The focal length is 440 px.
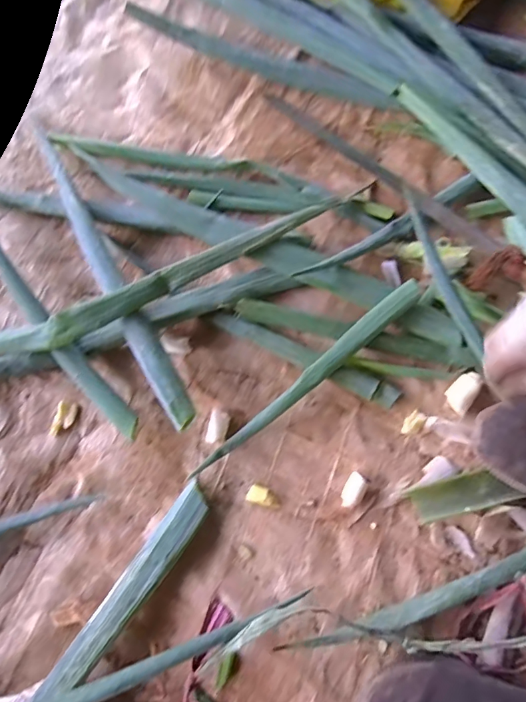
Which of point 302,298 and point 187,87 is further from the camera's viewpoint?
point 187,87

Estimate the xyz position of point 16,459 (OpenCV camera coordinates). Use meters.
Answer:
(-0.252, 0.111, 0.451)

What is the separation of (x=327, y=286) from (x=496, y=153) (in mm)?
255

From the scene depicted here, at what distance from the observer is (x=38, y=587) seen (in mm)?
415

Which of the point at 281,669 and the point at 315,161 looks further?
the point at 315,161

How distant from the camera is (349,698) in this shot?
0.395m

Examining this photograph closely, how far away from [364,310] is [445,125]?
24.5 centimetres

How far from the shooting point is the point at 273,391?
45.5 centimetres

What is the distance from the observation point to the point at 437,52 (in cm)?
52.9

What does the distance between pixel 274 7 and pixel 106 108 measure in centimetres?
25.6

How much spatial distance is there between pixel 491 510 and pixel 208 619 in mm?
282

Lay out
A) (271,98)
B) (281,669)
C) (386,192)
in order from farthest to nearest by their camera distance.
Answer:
1. (271,98)
2. (386,192)
3. (281,669)

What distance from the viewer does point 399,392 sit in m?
0.443

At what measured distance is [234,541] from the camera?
0.426 m

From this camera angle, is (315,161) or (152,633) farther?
(315,161)

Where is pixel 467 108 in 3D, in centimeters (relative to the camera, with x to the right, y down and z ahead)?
(23.9, -28.4, 51.5)

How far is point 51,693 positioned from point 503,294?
22.35 inches

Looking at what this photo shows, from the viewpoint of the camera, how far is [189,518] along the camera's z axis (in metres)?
0.415

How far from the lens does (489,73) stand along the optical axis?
20.23 inches

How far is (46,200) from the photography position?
0.515m

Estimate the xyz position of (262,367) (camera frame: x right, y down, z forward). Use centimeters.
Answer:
(-0.1, 1.7, 47.0)

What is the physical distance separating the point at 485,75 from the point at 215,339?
43.9 centimetres

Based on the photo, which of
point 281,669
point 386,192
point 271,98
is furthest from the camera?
point 271,98
